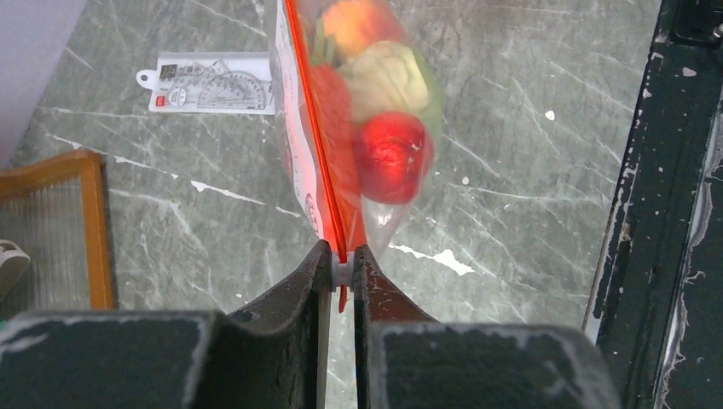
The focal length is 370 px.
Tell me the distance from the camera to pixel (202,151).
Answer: Roughly 43.2 centimeters.
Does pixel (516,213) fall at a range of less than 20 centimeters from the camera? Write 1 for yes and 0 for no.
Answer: 0
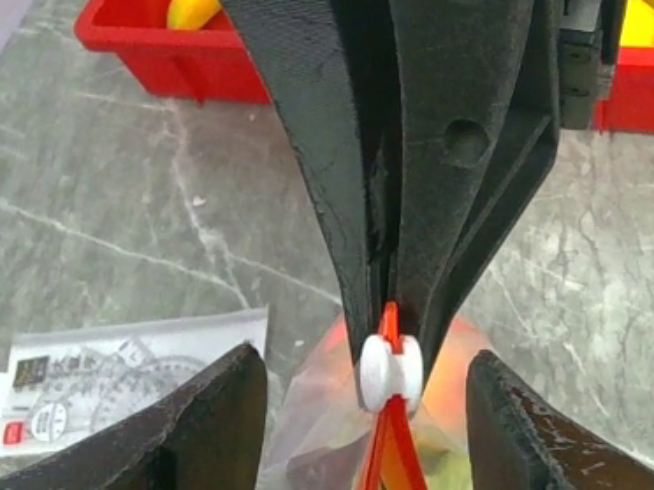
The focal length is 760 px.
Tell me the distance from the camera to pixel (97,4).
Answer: Roughly 55.8 centimeters.
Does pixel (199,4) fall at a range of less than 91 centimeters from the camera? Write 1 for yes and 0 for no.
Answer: 1
